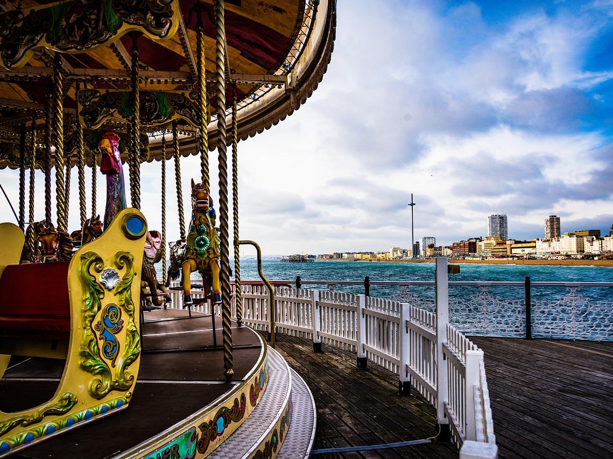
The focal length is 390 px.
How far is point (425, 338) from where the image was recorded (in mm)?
3991

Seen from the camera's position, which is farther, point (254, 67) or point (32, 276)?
point (254, 67)

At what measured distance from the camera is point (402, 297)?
8.94 m

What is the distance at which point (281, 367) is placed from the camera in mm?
4129

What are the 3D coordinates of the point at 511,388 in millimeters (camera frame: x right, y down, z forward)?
(2363, 1835, 4551)

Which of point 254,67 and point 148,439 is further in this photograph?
point 254,67

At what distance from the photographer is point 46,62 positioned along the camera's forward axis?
5.84 metres

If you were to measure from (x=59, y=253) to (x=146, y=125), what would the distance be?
2.95 meters

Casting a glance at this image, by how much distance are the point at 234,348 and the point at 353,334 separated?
9.50 feet

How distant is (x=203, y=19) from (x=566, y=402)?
669cm

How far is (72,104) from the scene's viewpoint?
8.35 metres

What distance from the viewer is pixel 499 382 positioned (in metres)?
4.76

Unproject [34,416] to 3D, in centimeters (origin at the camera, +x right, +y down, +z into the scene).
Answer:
(-123, 85, 176)

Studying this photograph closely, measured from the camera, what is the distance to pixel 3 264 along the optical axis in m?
2.94

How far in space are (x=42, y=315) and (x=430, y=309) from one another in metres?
13.9

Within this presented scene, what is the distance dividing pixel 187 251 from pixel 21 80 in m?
4.20

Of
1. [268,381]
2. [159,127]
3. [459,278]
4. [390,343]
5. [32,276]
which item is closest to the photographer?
[32,276]

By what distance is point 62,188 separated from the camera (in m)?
3.92

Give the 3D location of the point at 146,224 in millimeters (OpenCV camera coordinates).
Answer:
(-1001, -28, 2437)

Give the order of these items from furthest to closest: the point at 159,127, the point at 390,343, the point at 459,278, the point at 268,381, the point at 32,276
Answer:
the point at 459,278 → the point at 159,127 → the point at 390,343 → the point at 268,381 → the point at 32,276

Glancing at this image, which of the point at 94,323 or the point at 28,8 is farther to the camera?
the point at 28,8

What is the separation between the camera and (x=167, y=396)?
2413mm

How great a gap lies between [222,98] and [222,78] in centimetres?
15
